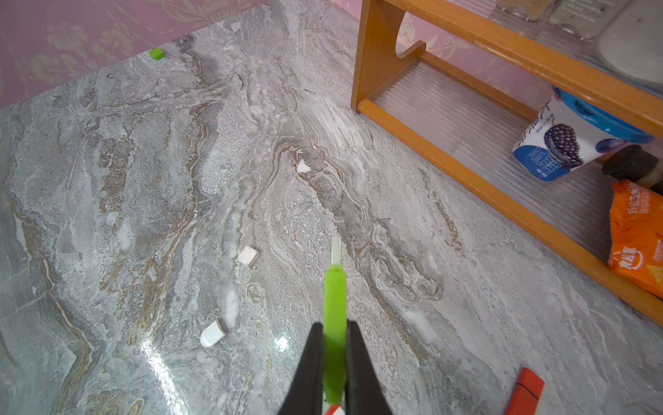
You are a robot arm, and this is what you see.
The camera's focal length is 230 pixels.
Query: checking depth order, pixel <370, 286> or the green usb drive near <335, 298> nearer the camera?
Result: The green usb drive near <335, 298> is the nearer one.
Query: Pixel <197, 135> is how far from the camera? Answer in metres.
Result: Roughly 0.337 metres.
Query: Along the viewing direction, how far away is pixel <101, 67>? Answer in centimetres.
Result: 44.2 centimetres from the camera.
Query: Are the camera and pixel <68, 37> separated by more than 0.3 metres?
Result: Yes.
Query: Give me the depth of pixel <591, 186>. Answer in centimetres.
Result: The camera is 30.8 centimetres from pixel <591, 186>.
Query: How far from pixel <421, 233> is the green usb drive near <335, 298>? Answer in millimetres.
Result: 228 millimetres or so.
